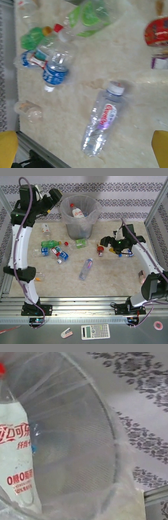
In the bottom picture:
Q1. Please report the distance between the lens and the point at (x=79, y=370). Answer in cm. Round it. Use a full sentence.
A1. The camera is separated from the point at (x=79, y=370) by 46 centimeters.

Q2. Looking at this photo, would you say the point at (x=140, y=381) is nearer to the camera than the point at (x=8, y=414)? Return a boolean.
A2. False

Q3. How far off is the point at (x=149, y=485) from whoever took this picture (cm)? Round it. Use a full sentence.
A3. From the look of it, the point at (x=149, y=485) is 93 centimeters from the camera.

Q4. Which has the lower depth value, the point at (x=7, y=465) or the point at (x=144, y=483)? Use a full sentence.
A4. Comparing how far the point at (x=7, y=465) and the point at (x=144, y=483) are from the camera, the nearer is the point at (x=7, y=465).

